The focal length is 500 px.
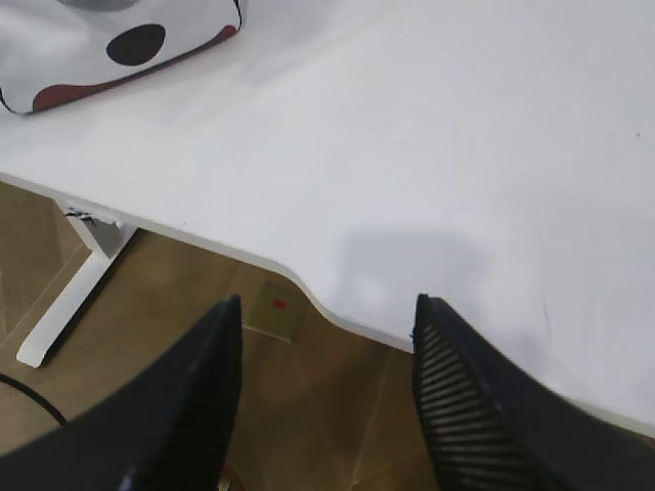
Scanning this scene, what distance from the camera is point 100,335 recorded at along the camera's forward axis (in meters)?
1.26

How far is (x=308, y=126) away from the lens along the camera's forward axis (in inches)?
17.29

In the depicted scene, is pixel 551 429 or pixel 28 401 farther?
pixel 28 401

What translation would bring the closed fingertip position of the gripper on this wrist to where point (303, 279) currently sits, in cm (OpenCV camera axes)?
(-1.8, 1.2, 23.4)

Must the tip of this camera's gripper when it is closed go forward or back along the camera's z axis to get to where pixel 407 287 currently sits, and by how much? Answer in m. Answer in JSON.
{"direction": "forward", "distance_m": 0.228}

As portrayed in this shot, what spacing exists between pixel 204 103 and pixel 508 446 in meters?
0.44

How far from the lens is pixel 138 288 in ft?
4.38

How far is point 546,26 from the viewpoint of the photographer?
0.52 metres

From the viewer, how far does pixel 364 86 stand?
0.47 meters

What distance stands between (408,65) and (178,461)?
0.46 m

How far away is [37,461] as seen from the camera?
62 mm

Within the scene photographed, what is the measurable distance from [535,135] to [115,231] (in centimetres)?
116.8

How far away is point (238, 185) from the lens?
40.2 centimetres

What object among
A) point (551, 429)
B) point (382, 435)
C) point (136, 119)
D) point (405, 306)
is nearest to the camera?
point (551, 429)

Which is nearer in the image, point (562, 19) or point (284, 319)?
point (562, 19)

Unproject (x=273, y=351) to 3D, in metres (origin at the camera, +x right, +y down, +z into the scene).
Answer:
(-0.140, 0.313, 1.260)

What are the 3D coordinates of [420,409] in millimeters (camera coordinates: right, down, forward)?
(21, 42, 115)

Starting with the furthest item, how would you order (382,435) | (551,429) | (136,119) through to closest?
(382,435), (136,119), (551,429)

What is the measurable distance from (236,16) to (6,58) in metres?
0.21

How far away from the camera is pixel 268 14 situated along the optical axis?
0.53 m

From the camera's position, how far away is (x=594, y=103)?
1.482 ft

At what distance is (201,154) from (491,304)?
0.26m

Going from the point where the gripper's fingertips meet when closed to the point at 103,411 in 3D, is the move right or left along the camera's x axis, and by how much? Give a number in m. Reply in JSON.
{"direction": "left", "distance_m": 0.032}

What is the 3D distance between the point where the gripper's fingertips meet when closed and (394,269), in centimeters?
24.1

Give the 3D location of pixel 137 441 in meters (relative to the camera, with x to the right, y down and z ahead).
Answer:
(-0.025, 0.028, 0.067)

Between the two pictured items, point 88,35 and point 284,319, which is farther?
point 284,319

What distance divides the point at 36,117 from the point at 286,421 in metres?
0.92
